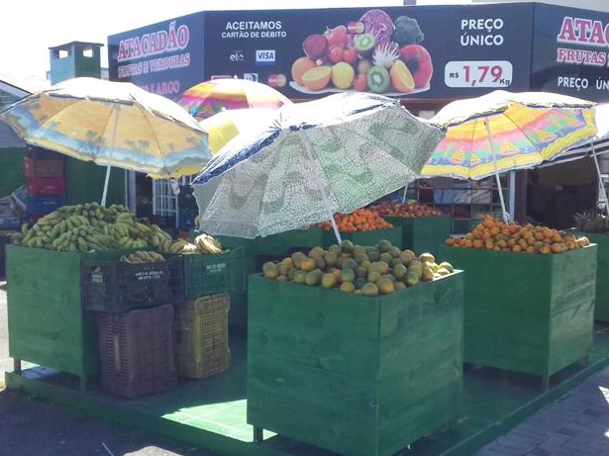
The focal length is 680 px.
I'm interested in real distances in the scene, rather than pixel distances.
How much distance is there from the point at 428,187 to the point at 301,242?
556 cm

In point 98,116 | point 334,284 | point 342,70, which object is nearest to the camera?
point 334,284

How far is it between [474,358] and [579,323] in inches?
42.0

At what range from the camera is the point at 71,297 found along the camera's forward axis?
5.80 m

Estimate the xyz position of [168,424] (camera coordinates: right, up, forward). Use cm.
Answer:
(-104, -152, 526)

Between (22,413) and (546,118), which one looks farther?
(546,118)

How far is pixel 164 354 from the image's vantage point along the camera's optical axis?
233 inches

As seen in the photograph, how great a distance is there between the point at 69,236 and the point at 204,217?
4.98 feet

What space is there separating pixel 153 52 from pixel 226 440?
12.1 metres

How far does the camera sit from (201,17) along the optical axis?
13.8m

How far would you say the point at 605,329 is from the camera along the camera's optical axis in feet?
26.3

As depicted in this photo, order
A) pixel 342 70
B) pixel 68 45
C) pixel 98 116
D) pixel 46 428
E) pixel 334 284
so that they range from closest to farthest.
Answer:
1. pixel 334 284
2. pixel 46 428
3. pixel 98 116
4. pixel 342 70
5. pixel 68 45

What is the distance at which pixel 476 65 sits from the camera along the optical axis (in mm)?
12392

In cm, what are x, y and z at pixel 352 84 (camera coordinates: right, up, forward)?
(91, 275, 1297)

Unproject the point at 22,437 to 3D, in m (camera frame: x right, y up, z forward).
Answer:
(-2.17, -1.62, 5.30)

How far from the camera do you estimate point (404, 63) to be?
1273cm

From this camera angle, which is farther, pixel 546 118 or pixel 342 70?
pixel 342 70

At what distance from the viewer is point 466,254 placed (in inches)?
246

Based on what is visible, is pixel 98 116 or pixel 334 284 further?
pixel 98 116

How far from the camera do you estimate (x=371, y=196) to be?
527 centimetres

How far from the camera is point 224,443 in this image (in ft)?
16.2

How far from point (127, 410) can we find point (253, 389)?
4.41ft

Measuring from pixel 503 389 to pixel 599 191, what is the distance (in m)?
9.08
